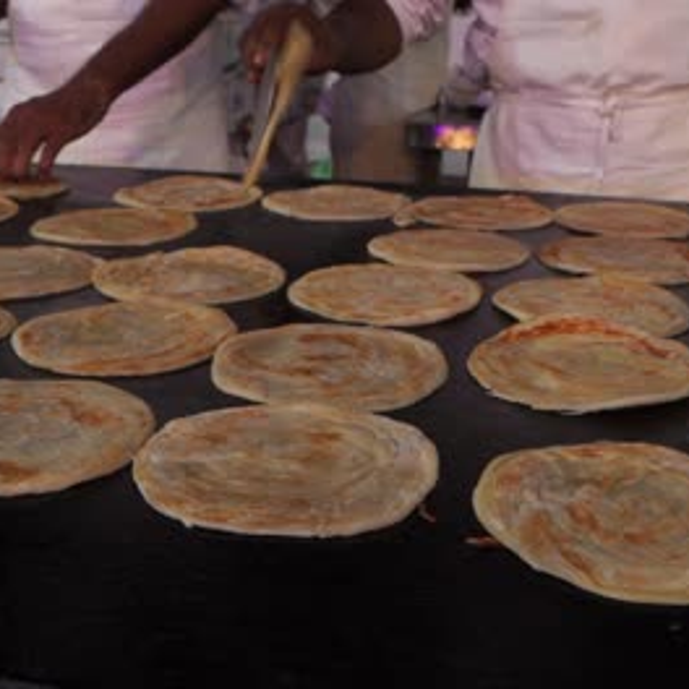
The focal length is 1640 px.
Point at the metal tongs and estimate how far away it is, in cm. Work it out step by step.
Position in the image: (277, 95)
Opposite edges: (244, 186), (301, 24)
Size in pixels = sqrt((301 - 244)**2 + (186 - 24)**2) = 172 px
True size ~ 21.3 cm
Distance from the camera = focal length * true size / size in pixels = 1640 * 21.3 / 172 = 203.1 cm
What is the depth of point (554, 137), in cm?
219.0
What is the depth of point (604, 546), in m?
1.356
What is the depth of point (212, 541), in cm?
136.2
